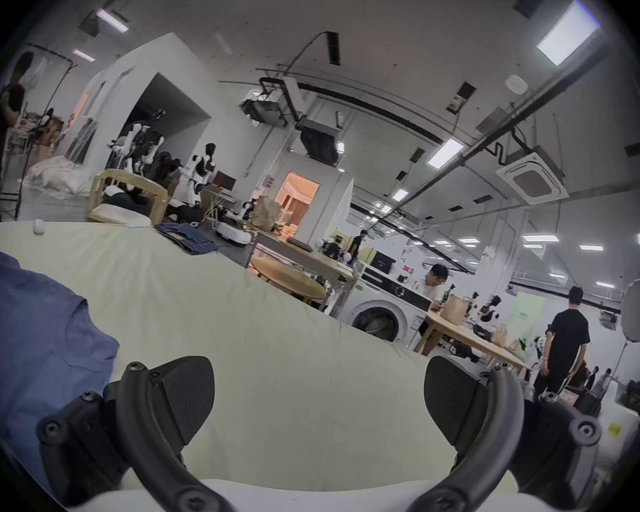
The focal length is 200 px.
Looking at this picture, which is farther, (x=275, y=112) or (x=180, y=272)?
(x=275, y=112)

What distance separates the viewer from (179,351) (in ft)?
0.947

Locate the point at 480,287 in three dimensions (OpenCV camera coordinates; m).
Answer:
(5.050, 0.961, 5.042)

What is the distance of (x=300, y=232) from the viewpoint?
6288mm

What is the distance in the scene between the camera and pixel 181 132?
3.641m

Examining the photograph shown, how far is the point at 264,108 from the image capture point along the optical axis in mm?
4373

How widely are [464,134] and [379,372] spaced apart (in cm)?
476.4

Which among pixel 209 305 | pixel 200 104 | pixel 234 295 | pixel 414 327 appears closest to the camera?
pixel 209 305

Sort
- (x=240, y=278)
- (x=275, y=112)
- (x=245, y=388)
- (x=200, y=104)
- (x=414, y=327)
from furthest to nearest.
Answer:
(x=275, y=112) → (x=200, y=104) → (x=414, y=327) → (x=240, y=278) → (x=245, y=388)

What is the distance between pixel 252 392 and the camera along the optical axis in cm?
29.8

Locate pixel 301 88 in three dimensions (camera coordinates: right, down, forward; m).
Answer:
(-0.381, -3.638, 3.391)

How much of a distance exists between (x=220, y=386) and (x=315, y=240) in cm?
603.5

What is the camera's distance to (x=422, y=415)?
40.2 cm

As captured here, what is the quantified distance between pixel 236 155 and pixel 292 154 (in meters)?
1.948

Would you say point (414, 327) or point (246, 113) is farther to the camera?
point (246, 113)

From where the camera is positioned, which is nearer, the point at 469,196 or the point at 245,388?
the point at 245,388

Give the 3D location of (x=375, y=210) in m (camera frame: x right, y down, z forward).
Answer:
(2.319, -1.924, 8.150)

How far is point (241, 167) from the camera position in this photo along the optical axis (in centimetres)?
545.0

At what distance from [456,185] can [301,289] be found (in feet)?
25.319

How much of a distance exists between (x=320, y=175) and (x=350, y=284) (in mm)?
5530

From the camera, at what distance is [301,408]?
0.315m

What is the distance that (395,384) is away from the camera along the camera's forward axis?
54.0cm

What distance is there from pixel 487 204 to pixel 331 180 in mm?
6108
